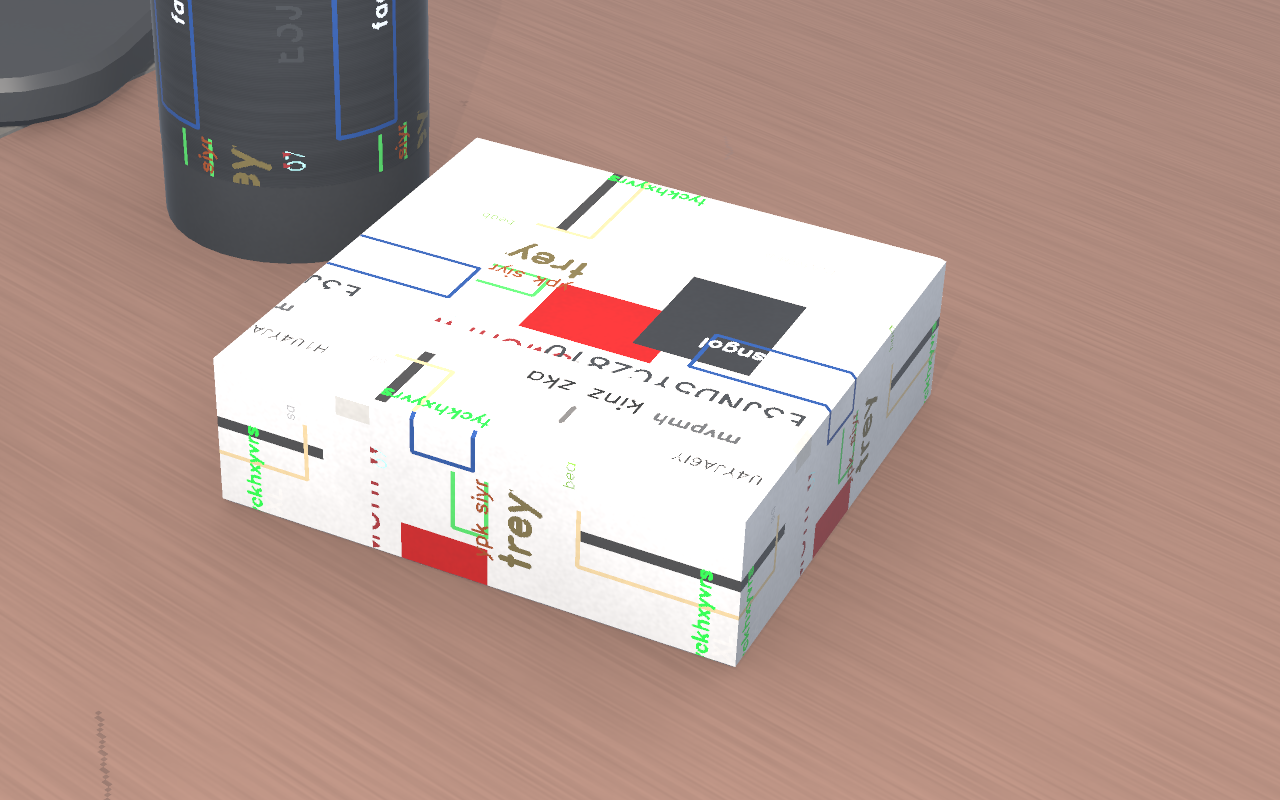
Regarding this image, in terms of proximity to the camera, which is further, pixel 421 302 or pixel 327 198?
pixel 327 198

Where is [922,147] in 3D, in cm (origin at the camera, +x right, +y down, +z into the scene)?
(5.4, -4.8, 48.2)

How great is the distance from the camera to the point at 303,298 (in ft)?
1.24

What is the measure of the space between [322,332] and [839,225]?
0.398 ft

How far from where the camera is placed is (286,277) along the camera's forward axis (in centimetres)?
43.3

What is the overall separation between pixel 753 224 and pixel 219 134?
3.70 inches

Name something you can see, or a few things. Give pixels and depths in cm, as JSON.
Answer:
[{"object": "box", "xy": [585, 392], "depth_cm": 35.8}]

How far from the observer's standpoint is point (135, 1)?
0.50 m

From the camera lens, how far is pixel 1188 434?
15.84 inches

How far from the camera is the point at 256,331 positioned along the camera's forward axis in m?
0.37

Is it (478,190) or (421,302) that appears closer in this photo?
(421,302)

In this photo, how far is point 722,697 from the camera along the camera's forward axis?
34.4 cm

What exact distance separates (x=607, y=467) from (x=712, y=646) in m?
0.03

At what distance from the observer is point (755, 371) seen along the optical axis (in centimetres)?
36.4

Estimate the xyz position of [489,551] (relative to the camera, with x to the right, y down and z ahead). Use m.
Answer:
(-0.021, 0.022, 0.358)

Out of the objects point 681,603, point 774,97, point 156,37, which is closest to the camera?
point 681,603

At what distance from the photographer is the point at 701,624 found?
34.7 cm

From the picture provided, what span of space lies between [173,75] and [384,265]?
0.218ft
